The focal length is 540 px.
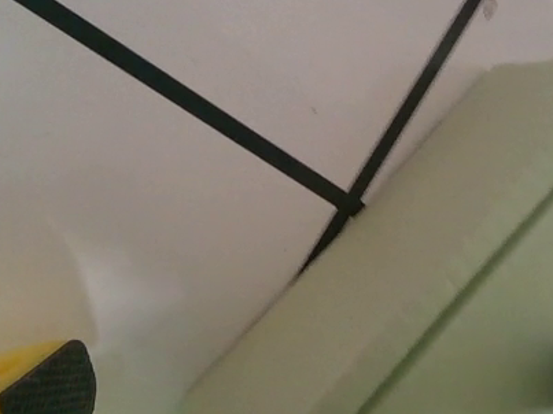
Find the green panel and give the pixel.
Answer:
[537, 305]

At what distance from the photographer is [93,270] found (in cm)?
10.6

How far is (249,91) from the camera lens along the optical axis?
0.107 meters

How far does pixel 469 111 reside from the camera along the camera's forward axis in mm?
114

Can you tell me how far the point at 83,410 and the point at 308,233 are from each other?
0.172 feet

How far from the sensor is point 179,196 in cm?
10.8

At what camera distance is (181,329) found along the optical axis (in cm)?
11.3

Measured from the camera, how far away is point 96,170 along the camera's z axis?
103 mm

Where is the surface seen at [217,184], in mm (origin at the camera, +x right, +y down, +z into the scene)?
(-11, -5, 109)

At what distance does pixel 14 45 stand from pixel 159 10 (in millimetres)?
25

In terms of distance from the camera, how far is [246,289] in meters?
0.115

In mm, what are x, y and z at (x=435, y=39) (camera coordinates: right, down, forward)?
(35, -37, 116)

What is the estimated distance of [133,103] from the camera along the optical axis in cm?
10.2

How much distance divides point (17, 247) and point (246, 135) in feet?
0.151

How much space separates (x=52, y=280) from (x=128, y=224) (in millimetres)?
17
